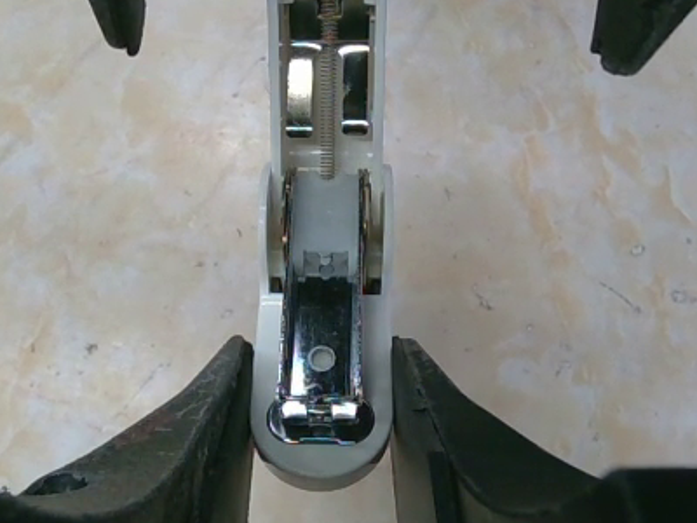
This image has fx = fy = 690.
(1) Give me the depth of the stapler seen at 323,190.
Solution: 6 in.
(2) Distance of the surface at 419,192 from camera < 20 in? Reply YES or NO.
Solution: YES.
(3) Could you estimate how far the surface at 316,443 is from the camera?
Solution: 5 in.
